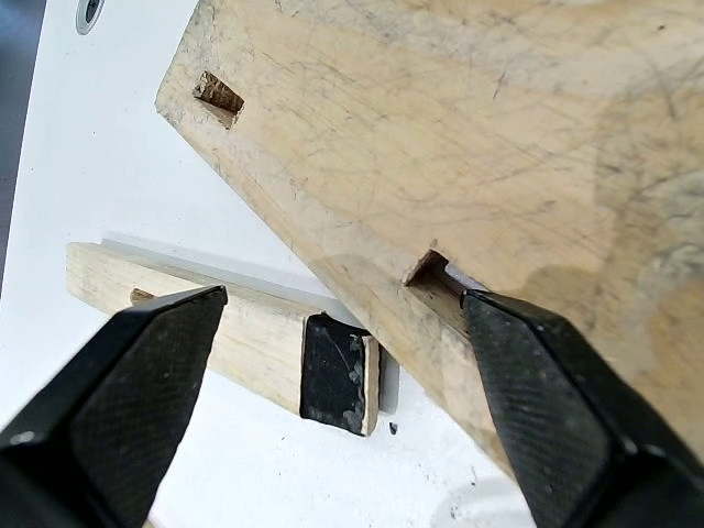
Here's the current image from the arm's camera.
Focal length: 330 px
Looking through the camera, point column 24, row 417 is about 50 mm away.
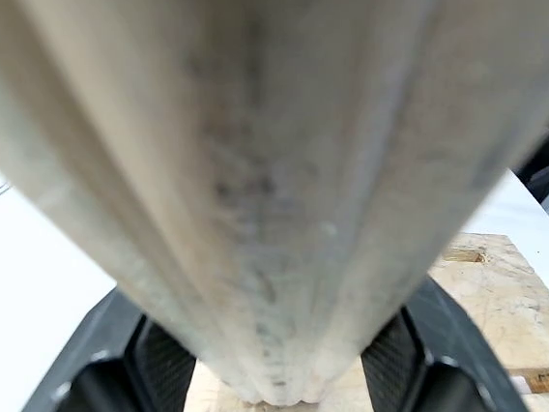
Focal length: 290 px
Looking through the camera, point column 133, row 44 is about 29 mm away.
